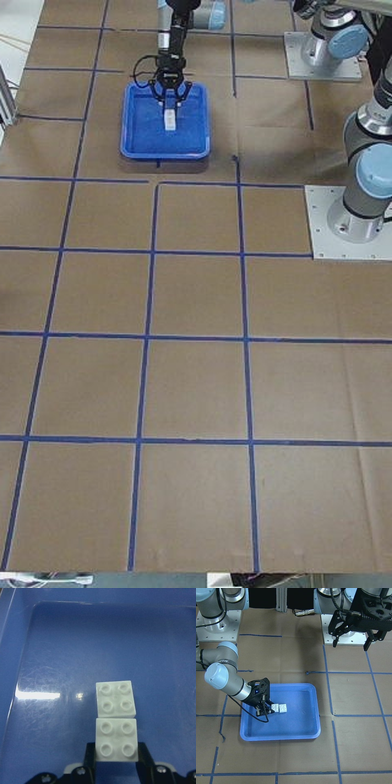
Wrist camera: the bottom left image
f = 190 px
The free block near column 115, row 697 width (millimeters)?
32

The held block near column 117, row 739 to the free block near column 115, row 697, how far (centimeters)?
3.7

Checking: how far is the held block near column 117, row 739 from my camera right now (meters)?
0.144

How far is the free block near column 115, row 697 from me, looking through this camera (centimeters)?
16.4

